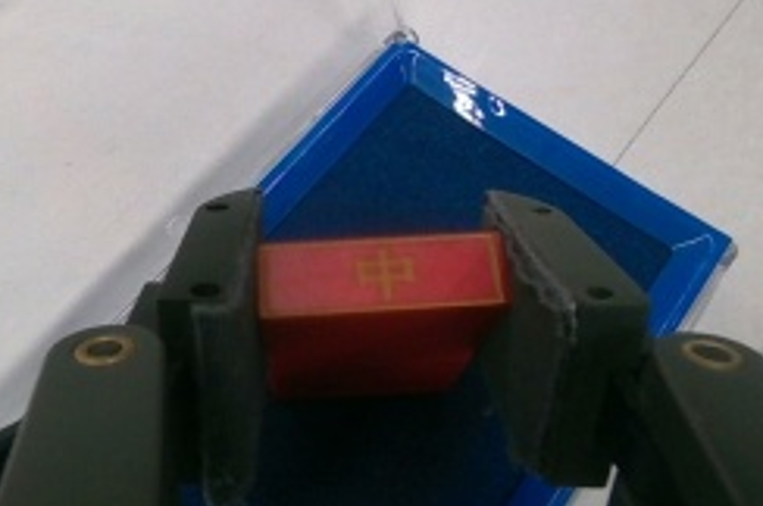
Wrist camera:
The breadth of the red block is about 34 millimetres.
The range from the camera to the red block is 95 millimetres.
